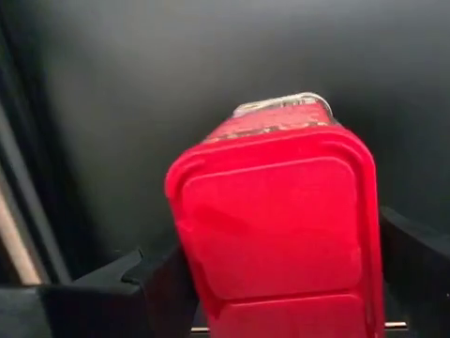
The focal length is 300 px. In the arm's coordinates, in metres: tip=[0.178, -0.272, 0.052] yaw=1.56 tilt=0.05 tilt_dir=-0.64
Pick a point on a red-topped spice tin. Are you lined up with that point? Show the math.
Red-topped spice tin: at (274, 234)
Where the gripper would land: (290, 224)
Offset right in the image ≈ -0.006 m
Offset up in the image ≈ 0.016 m (measured parallel to the ground, though from here the point appears below the landing spot)
Image right, in the arm's axes = (cos(yaw), sin(yaw)) = (cos(1.56), sin(1.56)) = (0.011, 1.000)
Image up, in the arm's axes = (-sin(yaw), cos(yaw)) = (-1.000, 0.011)
Move = offset right × image right + offset up × image up = -0.006 × (0.011, 1.000) + 0.016 × (-1.000, 0.011) = (-0.016, -0.006) m
Goal = tip + move = (0.178, -0.272) + (-0.016, -0.006) = (0.162, -0.278) m
Distance to move = √((-0.016)² + (-0.006)²) = 0.017 m
Lined up (within 0.02 m)? 0.017 < 0.02, so yes
